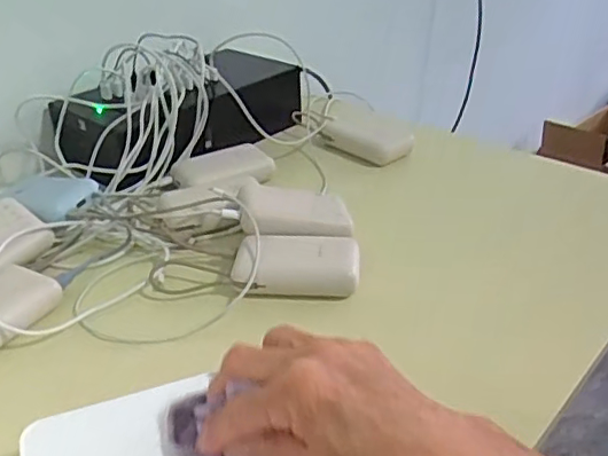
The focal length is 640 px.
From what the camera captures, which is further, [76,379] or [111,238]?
[111,238]

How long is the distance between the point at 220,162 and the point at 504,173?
39.5cm

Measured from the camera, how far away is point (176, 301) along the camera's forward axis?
52.4 centimetres

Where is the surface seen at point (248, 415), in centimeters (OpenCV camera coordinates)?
(-2.7, 9.2, 31.3)

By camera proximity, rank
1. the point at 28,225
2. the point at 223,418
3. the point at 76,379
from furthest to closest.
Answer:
1. the point at 28,225
2. the point at 76,379
3. the point at 223,418

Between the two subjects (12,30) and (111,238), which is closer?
(111,238)

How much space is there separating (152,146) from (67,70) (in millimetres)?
285

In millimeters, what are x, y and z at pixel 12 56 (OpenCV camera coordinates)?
(-384, -226, 841)

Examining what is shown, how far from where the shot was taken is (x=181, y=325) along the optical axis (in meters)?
0.504

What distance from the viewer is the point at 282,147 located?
2.485 ft

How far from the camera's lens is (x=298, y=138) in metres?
0.792

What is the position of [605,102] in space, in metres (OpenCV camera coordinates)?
(1.082, -0.451, 2.296)

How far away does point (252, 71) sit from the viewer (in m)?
0.922

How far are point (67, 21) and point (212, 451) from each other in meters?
0.617

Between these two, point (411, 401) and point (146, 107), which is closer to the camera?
point (411, 401)

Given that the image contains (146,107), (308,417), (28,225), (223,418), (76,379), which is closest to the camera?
(308,417)

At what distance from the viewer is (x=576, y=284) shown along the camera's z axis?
1033 mm

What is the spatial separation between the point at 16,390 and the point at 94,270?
14.8 centimetres

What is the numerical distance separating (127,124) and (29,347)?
0.269 m

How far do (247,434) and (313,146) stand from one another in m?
0.498

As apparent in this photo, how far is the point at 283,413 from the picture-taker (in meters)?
0.300

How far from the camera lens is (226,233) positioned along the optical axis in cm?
60.4

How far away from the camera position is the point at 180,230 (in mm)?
597
